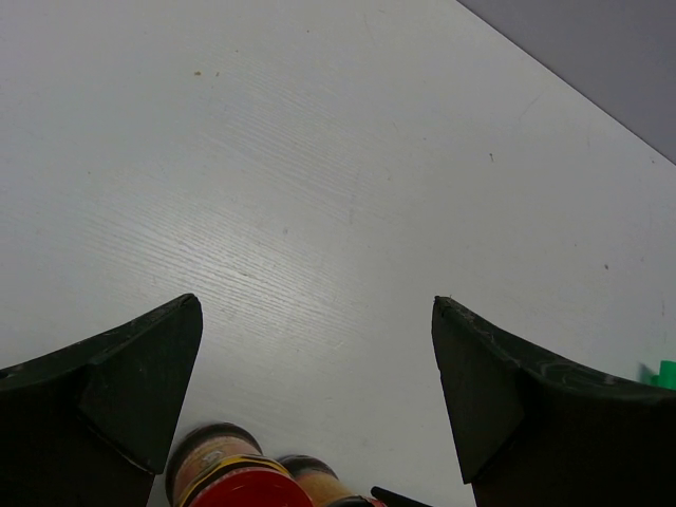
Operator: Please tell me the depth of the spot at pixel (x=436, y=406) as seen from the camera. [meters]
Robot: 0.38m
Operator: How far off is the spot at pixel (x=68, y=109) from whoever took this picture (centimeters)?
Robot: 31cm
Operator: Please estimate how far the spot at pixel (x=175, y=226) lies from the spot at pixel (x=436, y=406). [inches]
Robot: 11in
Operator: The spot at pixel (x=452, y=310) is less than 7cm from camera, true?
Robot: no
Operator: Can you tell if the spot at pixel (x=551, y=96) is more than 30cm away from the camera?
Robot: yes
